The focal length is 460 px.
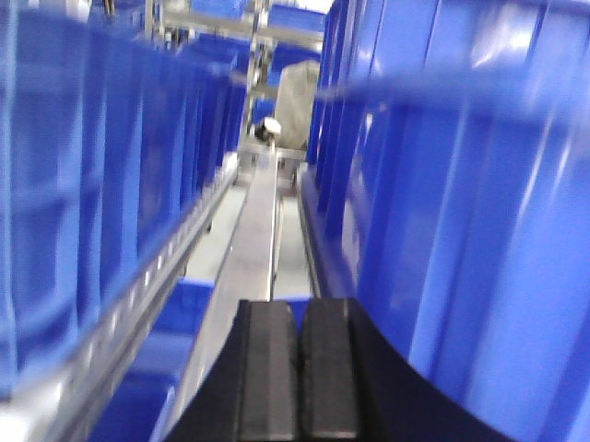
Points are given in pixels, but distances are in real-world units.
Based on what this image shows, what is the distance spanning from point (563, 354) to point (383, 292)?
0.11 metres

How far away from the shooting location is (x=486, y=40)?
0.52 meters

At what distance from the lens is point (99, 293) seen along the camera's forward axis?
0.25m

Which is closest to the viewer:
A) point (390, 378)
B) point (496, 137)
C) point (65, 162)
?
point (390, 378)

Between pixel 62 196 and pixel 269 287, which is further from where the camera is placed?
pixel 269 287

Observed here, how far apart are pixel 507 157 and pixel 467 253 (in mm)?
35

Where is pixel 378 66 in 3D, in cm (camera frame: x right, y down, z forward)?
(9.6, -16.0, 51.6)

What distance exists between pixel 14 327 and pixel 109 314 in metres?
0.10

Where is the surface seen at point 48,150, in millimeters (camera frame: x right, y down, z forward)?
(-105, -25, 196)

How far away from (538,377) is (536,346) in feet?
0.04

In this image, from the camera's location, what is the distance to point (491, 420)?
154 mm

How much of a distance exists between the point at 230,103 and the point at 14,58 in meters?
0.51

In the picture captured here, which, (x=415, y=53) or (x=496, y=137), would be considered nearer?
(x=496, y=137)

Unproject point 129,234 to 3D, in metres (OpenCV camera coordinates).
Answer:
(-0.109, 0.018, 0.303)

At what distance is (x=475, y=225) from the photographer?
0.490ft

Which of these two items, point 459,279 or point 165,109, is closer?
point 459,279

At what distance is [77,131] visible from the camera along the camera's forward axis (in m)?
0.20

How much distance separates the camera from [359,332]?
0.09m

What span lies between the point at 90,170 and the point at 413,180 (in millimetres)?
158

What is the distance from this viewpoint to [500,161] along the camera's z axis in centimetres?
14.0

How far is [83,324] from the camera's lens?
0.789ft

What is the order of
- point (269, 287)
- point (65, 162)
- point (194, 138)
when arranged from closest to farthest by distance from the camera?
1. point (65, 162)
2. point (269, 287)
3. point (194, 138)

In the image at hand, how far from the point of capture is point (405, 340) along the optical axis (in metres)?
0.21
